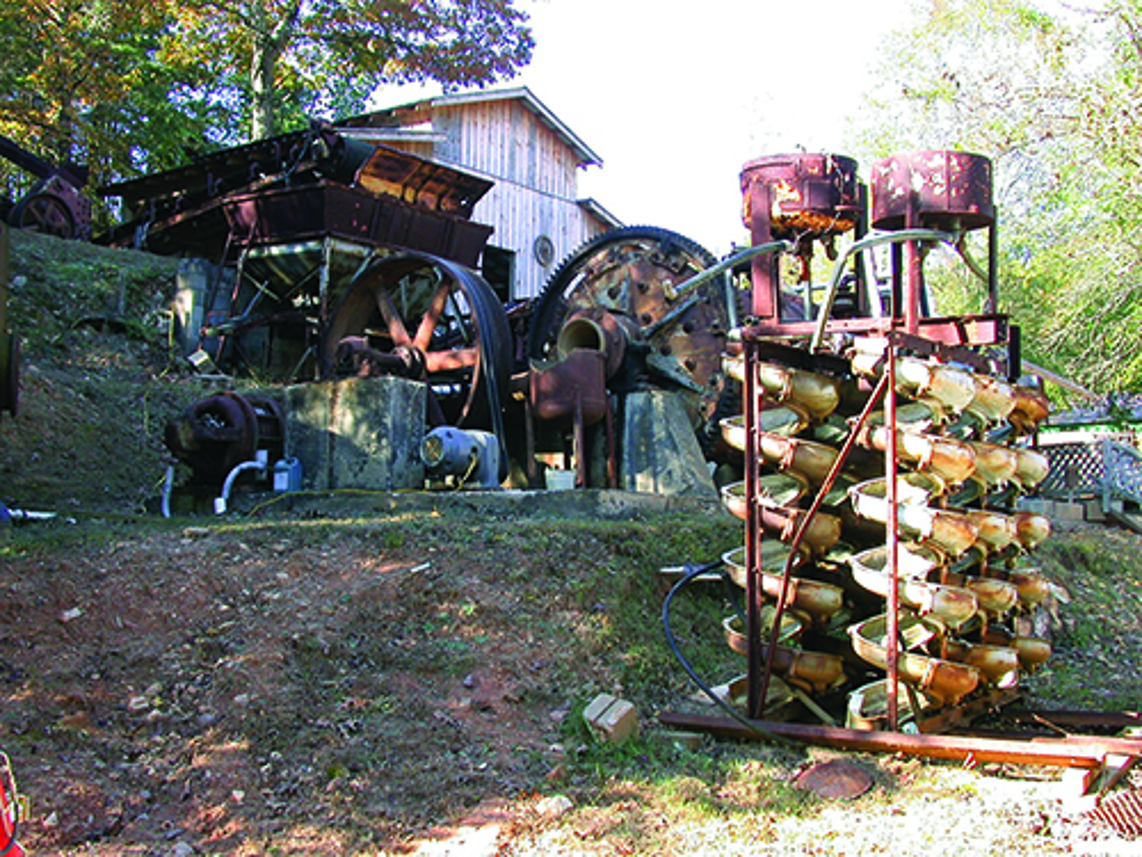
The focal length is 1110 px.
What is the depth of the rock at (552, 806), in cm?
422.5
